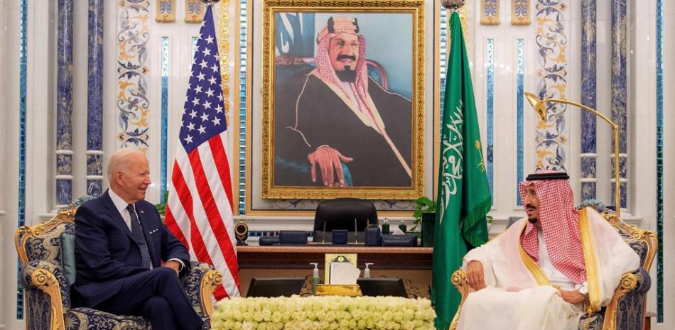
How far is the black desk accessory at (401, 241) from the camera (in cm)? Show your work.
Opposite edges: (381, 240), (417, 240)
True span: about 26.0 cm
Span in pixels = 417 - 381 = 36 px
Focal length: about 850 px
Depth = focal length * true span / span in pixels = 850 * 26.0 / 36 = 613.9 cm
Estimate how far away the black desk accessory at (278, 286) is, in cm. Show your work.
Opposite edges: (248, 287), (302, 287)
True span: about 30.7 cm
Span in pixels = 302 - 248 = 54 px
Depth = focal length * true span / span in pixels = 850 * 30.7 / 54 = 483.2 cm
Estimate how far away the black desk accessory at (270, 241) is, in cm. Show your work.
Opposite edges: (258, 241), (279, 241)
True span: about 15.2 cm
Span in pixels = 279 - 258 = 21 px
Depth = focal length * true span / span in pixels = 850 * 15.2 / 21 = 615.2 cm
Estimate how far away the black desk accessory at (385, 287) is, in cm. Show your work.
Opposite edges: (359, 286), (405, 287)
True span: about 26.0 cm
Span in pixels = sqrt((405 - 359)^2 + (287 - 286)^2) = 46 px
Depth = focal length * true span / span in pixels = 850 * 26.0 / 46 = 480.4 cm
